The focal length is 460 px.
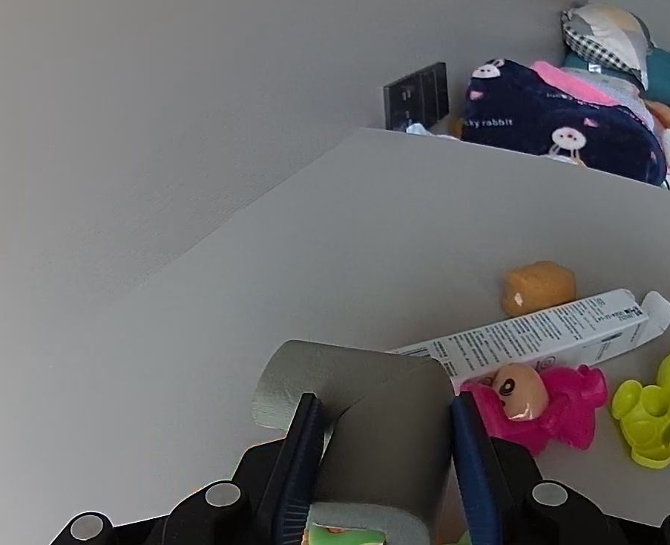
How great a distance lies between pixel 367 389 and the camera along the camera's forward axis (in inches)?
4.91

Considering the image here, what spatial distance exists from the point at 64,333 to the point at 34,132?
12.7 cm

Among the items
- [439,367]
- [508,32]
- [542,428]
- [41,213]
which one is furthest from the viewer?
[508,32]

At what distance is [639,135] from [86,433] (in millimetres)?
665

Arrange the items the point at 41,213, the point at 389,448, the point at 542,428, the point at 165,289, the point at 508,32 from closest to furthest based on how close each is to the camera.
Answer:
the point at 389,448
the point at 542,428
the point at 41,213
the point at 165,289
the point at 508,32

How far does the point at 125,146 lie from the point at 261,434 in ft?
0.651

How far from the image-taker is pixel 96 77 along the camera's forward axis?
0.768 feet

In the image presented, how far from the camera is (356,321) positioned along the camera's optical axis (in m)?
0.255

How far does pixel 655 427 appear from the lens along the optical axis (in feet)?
0.514

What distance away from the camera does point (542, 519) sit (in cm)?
6.5

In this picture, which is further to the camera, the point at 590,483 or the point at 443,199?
the point at 443,199

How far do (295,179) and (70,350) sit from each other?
242 millimetres

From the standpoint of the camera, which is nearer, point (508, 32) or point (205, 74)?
point (205, 74)

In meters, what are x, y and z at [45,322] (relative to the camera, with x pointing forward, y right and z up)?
(0.247, -0.184, -0.027)

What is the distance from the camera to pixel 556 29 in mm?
1350

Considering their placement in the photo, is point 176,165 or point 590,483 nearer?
point 590,483

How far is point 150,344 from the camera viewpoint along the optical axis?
260 mm

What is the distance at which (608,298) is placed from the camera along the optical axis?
205 mm

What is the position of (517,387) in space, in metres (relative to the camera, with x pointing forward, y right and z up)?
(0.161, 0.069, -0.044)

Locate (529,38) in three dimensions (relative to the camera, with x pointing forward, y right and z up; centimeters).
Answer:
(101.6, 48.8, 62.9)

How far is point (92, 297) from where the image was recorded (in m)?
0.275

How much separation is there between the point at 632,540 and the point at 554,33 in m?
1.699

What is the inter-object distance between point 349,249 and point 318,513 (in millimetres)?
225
